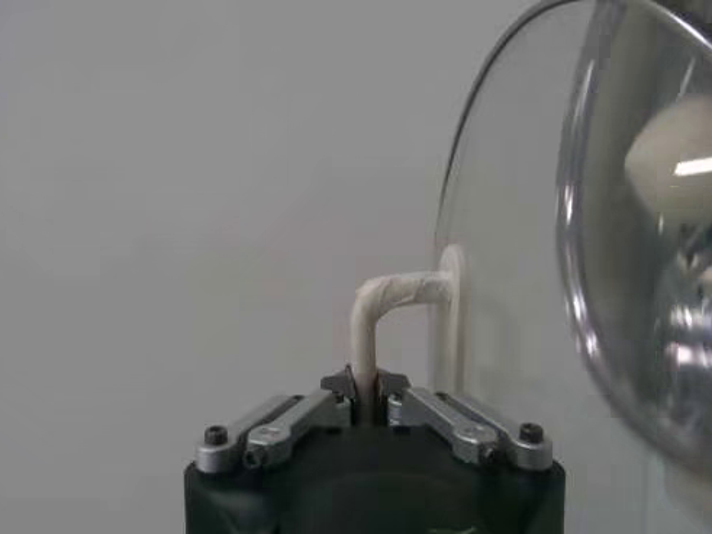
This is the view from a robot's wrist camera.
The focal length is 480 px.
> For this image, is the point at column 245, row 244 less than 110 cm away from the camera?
yes
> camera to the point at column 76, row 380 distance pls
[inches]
Estimated at 22.6 in.
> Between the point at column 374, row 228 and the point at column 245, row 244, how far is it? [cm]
approx 15.6 cm
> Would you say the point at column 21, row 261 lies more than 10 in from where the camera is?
yes
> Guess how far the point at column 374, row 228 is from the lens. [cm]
Depth: 57.2 cm.
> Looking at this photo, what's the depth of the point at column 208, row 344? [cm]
Approximately 57.2 cm.
